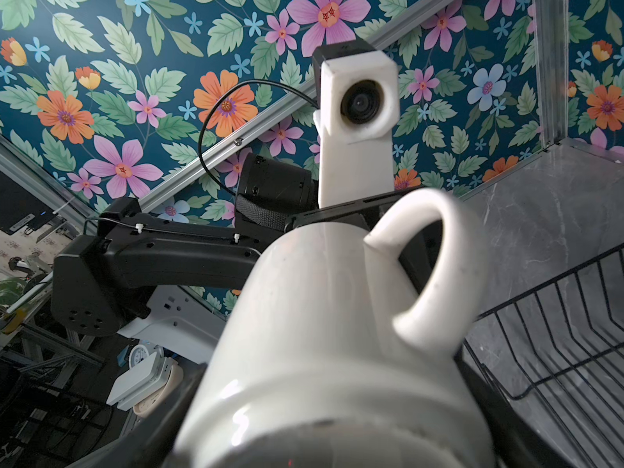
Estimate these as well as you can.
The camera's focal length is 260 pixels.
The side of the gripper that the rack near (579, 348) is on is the right.
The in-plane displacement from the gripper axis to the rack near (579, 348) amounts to 34 cm right and 21 cm down.
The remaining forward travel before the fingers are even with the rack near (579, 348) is 19 cm.
